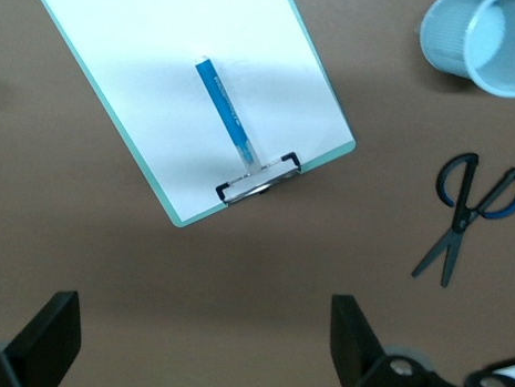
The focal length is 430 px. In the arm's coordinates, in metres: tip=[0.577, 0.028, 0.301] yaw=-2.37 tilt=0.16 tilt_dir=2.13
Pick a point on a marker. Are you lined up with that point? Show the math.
Marker: pixel (226, 112)
Going straight down, the gripper lands at: (232, 133)
Offset right in the picture ≈ -0.007 m
Offset up in the picture ≈ 0.022 m
Picture right, in the arm's axes = (cos(yaw), sin(yaw)) = (cos(-2.37), sin(-2.37)) = (-0.717, -0.697)
Picture up, in the arm's axes = (-sin(yaw), cos(yaw)) = (0.697, -0.717)
Move = offset right × picture right + offset up × picture up = -0.007 × (-0.717, -0.697) + 0.022 × (0.697, -0.717) = (0.020, -0.011) m
New position = tip + move = (0.577, 0.028) + (0.020, -0.011) = (0.597, 0.017) m
Distance to move = √(0.020² + (-0.011)²) = 0.023 m
Lined up (within 0.02 m)? 0.023 ≥ 0.02, so no
